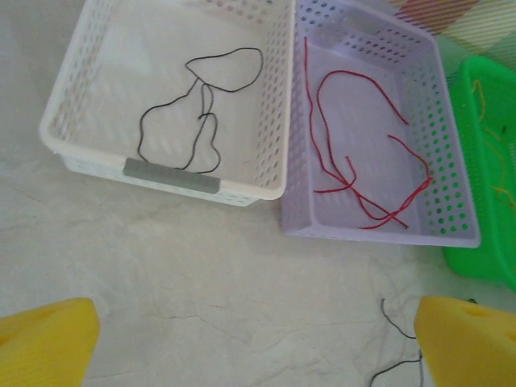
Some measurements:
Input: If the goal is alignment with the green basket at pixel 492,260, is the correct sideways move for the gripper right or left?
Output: right
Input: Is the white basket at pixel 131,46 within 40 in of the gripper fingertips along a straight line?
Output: yes
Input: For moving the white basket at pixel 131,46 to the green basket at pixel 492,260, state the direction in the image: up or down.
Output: down
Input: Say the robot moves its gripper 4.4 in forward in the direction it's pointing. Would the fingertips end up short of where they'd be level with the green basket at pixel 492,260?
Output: yes
